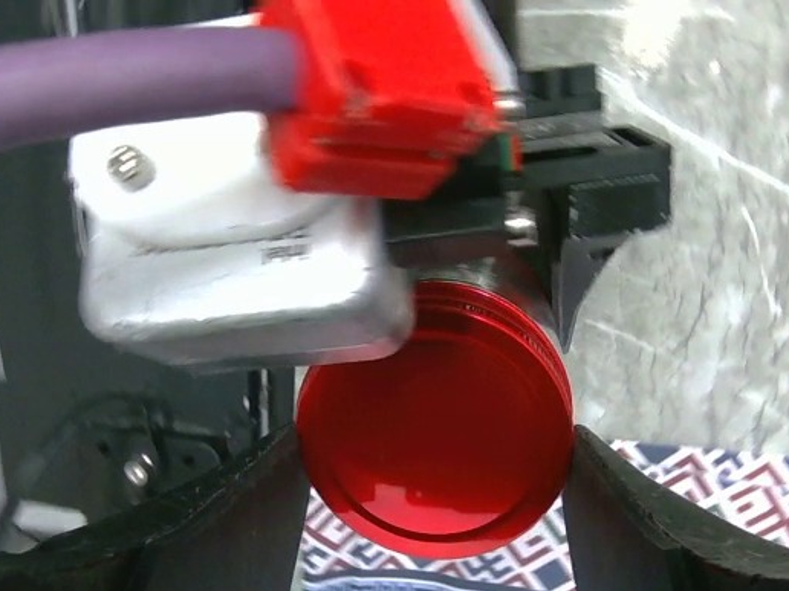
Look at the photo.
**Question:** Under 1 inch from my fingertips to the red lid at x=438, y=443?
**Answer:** Yes

